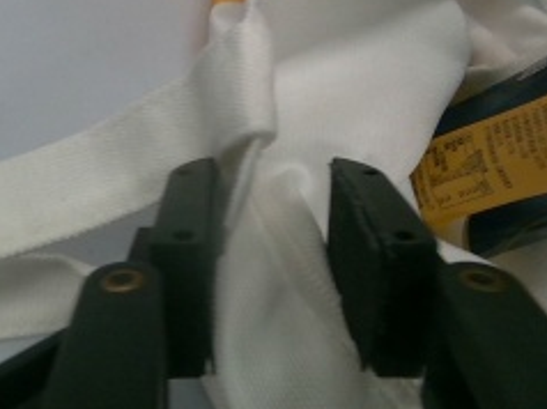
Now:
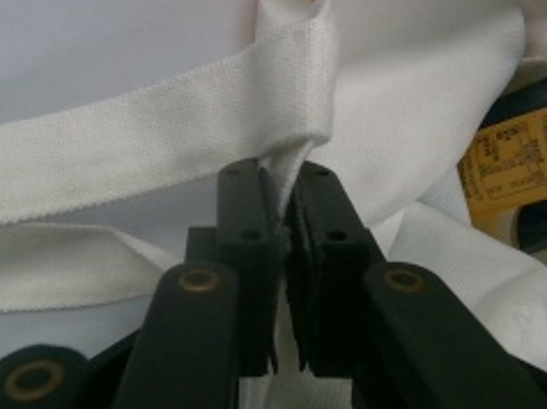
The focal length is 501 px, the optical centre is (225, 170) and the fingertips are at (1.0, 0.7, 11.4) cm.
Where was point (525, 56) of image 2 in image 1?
[471, 64]
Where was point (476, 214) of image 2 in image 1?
[429, 223]
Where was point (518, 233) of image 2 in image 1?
[469, 240]
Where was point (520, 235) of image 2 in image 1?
[472, 242]
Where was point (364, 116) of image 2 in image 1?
[318, 114]
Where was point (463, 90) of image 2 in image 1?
[414, 90]
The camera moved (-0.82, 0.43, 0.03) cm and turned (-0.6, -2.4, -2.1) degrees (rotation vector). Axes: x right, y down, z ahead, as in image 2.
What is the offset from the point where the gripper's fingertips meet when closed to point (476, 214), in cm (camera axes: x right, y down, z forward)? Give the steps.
Match in image 1: (429, 223)
Lens distortion: small, but the shift is too small to rely on once the turn is undone
Estimated depth ≈ 16.0 cm
Right of the camera = (x − centre x) × depth ÷ focal length = (476 − 225) × 16.0 ÷ 501 = 8.0 cm
Down from the camera = (y − centre y) × depth ÷ focal length = (214 − 170) × 16.0 ÷ 501 = 1.4 cm
From the fingertips = (right, down, depth) − fingertips = (8.0, 1.4, 16.0) − (1.0, 0.7, 11.4) = (7.0, 0.7, 4.6) cm
Between the fingers? no
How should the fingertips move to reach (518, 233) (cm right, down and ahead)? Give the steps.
Match in image 1: (469, 240)
Lens distortion: small
Without the rotation = (469, 240) rotated by (0.6, 2.4, 2.1) degrees = (492, 246)
Parallax in x = 492 − 518 = -26 px
Pixels from centre = 492 − 225 = 267 px
Depth = (focal length × move right − pixels from centre × move ahead) ÷ parallax = (501 × (-0.82) − 267 × 0.03) ÷ (-26) = (-410.82 − 8.01) ÷ (-26) = -418.83 ÷ (-26) = 16.1 cm
Right of the camera = (x − centre x) × depth ÷ focal length = (518 − 225) × 16.1 ÷ 501 = 9.4 cm
Down from the camera = (y − centre y) × depth ÷ focal length = (233 − 170) × 16.1 ÷ 501 = 2.0 cm
From the fingertips = (right, down, depth) − fingertips = (9.4, 2.0, 16.1) − (1.0, 0.7, 11.4) = (8.4, 1.3, 4.7) cm
Between the fingers? no
